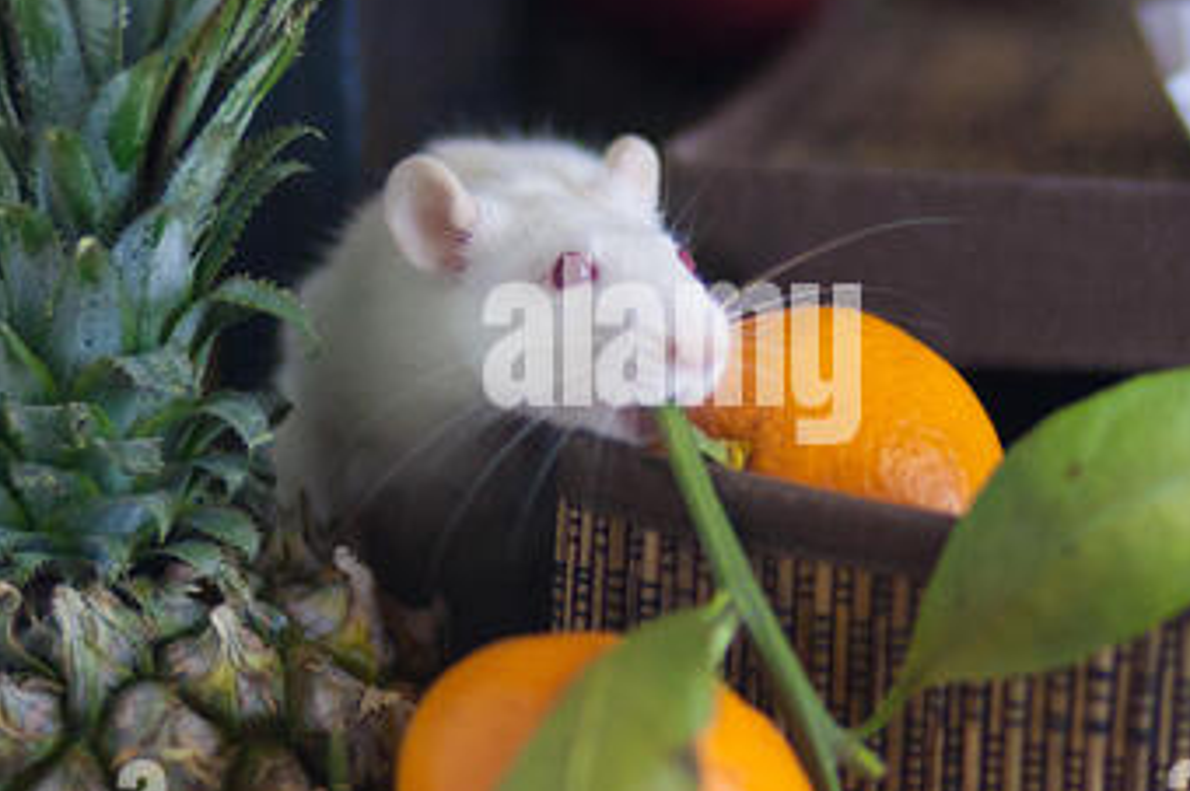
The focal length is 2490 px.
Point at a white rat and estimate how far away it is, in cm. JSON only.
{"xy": [442, 334], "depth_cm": 46.5}
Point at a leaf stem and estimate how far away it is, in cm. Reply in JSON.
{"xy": [771, 642], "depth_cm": 36.1}
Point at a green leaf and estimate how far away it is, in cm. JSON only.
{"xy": [1125, 516], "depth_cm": 34.3}
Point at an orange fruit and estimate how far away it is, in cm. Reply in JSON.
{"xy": [512, 712], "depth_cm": 35.1}
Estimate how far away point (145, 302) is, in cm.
39.0
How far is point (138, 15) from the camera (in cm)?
38.0
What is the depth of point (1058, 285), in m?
0.493
